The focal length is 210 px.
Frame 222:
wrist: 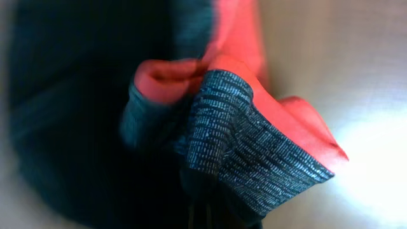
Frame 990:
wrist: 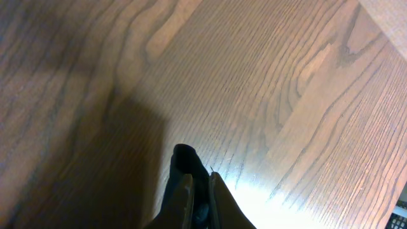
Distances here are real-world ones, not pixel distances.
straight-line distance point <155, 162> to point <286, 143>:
17 centimeters
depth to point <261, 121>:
26 centimeters
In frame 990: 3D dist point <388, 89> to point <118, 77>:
41 centimeters
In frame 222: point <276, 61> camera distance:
13 centimeters
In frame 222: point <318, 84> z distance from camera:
13 centimeters
